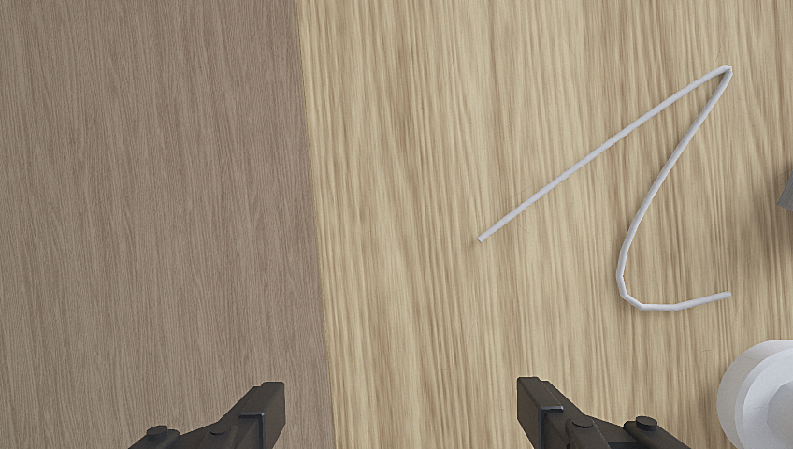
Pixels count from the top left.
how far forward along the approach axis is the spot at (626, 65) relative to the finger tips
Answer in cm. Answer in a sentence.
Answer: The remaining forward travel before the fingers are even with the spot at (626, 65) is 17.4 centimetres.
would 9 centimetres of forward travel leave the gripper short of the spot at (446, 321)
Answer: Yes
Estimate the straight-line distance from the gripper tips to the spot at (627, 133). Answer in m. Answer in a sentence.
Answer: The spot at (627, 133) is located 0.257 metres from the end effector's fingertips.
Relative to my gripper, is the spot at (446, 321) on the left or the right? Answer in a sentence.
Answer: In the photo, the spot at (446, 321) is found to the right of the gripper.
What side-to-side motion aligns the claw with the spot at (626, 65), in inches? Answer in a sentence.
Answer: To line the gripper up with the spot at (626, 65), it needs to move 6.2 inches to the right.
